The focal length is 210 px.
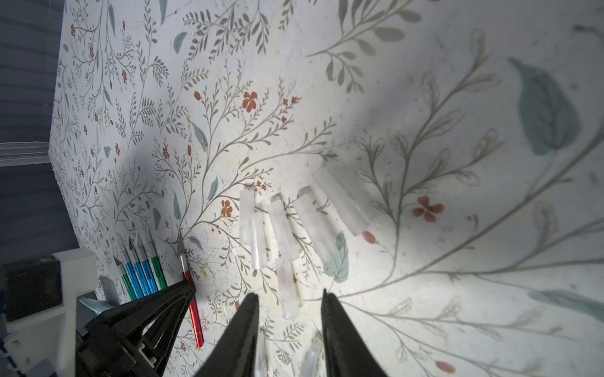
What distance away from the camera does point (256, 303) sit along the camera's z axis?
0.090 m

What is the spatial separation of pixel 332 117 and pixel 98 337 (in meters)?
0.250

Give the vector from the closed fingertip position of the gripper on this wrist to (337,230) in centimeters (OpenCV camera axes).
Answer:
(2.7, -2.4, 3.7)

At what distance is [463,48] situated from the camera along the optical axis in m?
0.085

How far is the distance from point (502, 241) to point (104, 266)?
26.04 inches

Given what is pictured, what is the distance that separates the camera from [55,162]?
0.586 meters

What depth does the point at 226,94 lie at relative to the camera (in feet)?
0.544

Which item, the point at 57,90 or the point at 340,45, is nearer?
the point at 340,45

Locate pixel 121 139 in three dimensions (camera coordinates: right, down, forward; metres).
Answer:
(-0.241, -0.059, 0.298)

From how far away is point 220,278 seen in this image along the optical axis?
0.218 m

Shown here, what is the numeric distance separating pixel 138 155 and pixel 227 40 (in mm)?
203

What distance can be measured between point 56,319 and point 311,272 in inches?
7.34

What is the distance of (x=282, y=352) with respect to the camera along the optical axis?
0.183 m

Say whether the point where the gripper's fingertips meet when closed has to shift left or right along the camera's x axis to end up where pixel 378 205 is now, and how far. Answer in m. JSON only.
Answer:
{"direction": "right", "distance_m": 0.046}

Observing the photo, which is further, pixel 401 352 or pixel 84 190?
pixel 84 190

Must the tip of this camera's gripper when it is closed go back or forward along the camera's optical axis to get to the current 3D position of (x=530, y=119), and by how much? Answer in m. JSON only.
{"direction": "back", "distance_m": 0.017}

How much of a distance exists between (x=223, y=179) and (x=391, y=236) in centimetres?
13.8

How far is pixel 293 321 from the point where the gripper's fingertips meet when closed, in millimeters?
90

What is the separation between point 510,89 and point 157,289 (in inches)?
16.34

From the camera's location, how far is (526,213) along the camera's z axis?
0.083m

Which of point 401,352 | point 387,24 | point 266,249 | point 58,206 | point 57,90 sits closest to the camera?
point 387,24

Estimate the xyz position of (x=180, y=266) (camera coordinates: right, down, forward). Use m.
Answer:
(-0.139, 0.096, 0.264)

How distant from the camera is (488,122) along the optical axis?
85mm

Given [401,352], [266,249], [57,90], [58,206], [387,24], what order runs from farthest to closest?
[58,206] > [57,90] > [266,249] > [401,352] > [387,24]

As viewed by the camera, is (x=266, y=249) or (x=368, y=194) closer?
(x=368, y=194)

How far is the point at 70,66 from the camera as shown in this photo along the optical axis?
366 mm

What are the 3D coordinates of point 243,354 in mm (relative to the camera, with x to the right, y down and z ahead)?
(-16, 52, 69)
